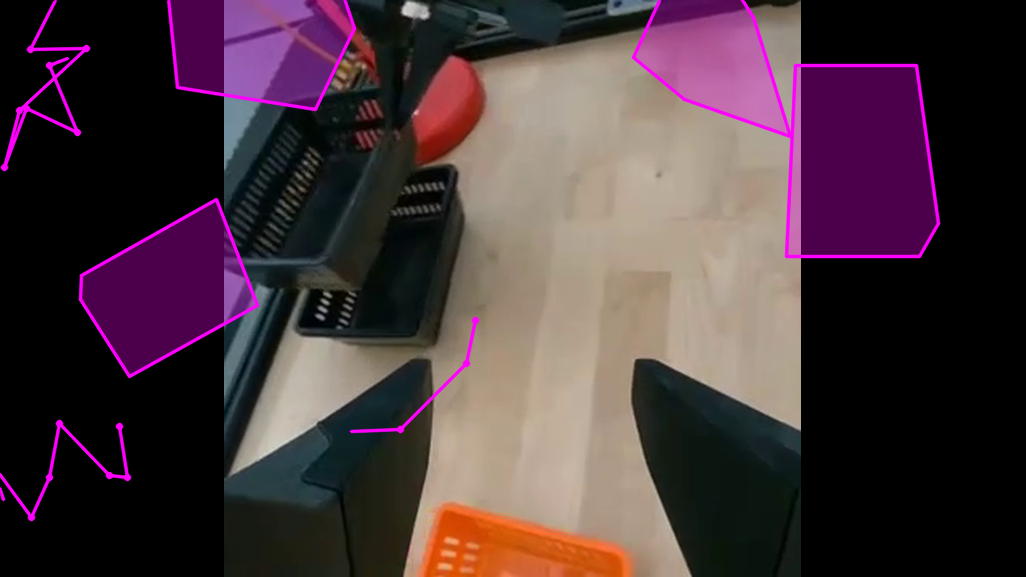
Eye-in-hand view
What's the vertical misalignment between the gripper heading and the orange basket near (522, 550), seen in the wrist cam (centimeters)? Nudge it 20.7 cm down.
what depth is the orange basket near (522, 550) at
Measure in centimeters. Approximately 32.5 cm.
